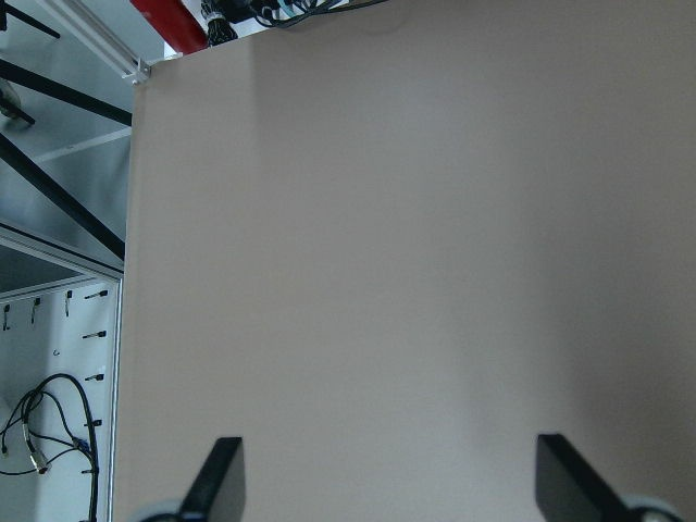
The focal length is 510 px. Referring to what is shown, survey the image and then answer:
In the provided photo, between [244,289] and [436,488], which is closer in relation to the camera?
[436,488]

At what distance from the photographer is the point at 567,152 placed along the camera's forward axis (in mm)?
520

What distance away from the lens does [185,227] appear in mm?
626

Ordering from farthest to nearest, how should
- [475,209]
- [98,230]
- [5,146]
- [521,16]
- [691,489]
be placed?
[98,230] → [5,146] → [521,16] → [475,209] → [691,489]

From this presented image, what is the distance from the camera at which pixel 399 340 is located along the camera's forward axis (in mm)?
520

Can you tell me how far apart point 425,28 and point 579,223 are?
0.295 metres

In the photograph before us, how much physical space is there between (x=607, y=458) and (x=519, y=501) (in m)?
0.086

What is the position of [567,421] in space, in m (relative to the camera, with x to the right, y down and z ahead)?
(0.198, 0.143, 0.458)

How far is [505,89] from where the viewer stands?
0.556 m

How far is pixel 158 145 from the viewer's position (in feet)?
2.198

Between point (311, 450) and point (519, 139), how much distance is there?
391 millimetres

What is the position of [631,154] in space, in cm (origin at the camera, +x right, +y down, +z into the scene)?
(28.1, -10.8, 50.1)

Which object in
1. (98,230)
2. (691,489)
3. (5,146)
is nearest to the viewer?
(691,489)

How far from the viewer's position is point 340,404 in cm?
52.1

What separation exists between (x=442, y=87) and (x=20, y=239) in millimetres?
1013

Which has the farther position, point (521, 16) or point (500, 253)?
point (521, 16)

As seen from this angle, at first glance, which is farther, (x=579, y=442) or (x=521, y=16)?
(x=521, y=16)

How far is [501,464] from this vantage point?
0.465 meters

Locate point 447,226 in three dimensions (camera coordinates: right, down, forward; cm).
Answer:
(10.5, -3.9, 53.5)

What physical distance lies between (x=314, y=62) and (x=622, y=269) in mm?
426

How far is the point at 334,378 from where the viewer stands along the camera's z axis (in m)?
0.529

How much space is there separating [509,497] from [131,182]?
22.63 inches

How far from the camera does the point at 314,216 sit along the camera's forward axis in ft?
1.909
